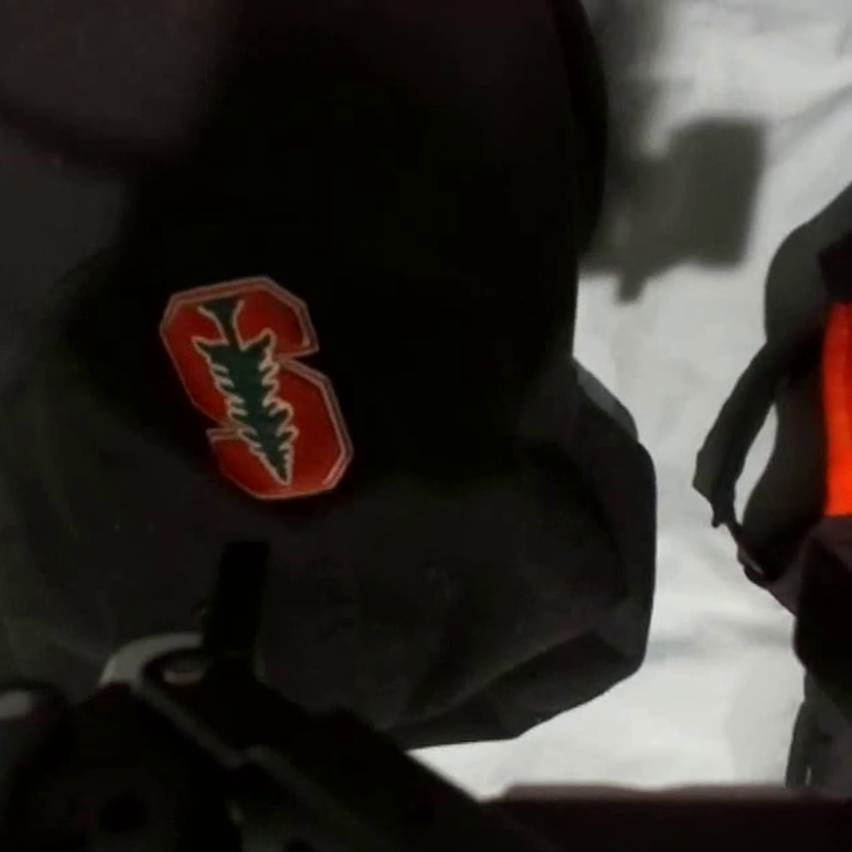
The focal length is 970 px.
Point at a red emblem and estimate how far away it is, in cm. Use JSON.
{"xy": [238, 334], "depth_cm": 21.3}
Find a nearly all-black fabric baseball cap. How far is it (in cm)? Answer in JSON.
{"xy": [202, 221], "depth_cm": 20.9}
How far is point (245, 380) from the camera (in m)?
0.216
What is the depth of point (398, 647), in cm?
22.8
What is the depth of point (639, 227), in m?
0.274
